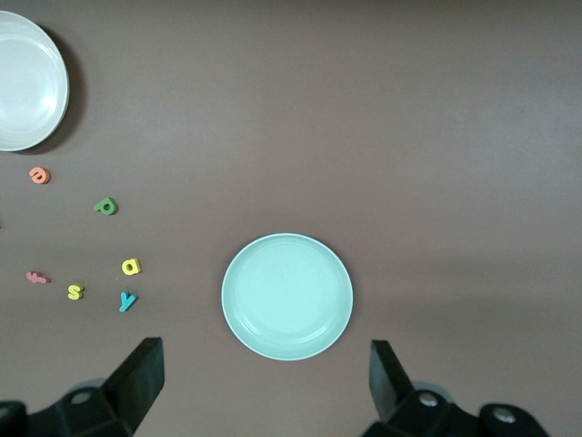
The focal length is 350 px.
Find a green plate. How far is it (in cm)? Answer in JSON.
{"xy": [286, 295], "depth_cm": 55.0}
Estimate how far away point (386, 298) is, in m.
0.54
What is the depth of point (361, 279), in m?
0.54
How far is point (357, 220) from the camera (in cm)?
53.2
